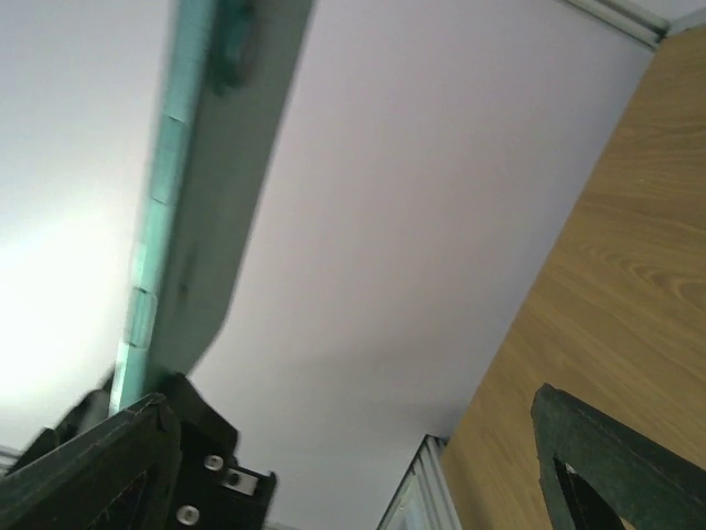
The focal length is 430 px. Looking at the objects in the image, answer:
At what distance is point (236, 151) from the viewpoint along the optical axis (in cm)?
11.4

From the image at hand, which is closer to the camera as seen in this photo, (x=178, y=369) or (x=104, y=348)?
(x=178, y=369)

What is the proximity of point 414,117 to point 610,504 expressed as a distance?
613 mm

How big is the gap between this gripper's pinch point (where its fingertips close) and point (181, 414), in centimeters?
7.3

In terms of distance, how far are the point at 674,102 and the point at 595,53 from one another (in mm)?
162

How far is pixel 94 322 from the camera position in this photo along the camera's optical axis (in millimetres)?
687

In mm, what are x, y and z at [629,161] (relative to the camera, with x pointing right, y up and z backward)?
(348, 133, -541)

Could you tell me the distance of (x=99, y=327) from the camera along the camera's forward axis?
2.262 ft

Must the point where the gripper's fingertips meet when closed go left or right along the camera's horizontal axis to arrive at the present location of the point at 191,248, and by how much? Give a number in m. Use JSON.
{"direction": "left", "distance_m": 0.042}

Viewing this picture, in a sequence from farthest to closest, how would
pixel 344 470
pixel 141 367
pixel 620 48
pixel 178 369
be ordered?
pixel 344 470 → pixel 620 48 → pixel 178 369 → pixel 141 367

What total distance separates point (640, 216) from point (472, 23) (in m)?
0.343

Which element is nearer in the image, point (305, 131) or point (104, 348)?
point (305, 131)

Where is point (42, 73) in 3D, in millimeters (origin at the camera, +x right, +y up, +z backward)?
(-428, 265, -586)

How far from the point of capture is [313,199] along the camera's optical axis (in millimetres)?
652

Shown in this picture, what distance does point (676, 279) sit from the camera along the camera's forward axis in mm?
413

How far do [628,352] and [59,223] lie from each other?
2.513 feet

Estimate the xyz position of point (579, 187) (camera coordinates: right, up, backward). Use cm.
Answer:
(34.9, 12.4, -66.6)

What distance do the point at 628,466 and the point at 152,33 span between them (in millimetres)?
696

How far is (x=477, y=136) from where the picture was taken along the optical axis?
0.639 meters

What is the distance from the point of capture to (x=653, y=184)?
0.488 metres

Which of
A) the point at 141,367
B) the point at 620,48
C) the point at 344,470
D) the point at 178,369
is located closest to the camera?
the point at 141,367

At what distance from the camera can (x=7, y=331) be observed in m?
0.684

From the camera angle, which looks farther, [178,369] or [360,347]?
[360,347]

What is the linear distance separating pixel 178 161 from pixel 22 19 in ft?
2.303

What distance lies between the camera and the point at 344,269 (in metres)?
0.685

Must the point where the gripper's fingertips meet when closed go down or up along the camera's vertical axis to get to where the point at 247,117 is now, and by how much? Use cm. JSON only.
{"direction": "up", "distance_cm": 7.1}

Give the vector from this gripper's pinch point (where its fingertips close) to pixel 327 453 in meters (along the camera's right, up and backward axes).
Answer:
(-0.051, -0.304, -0.683)
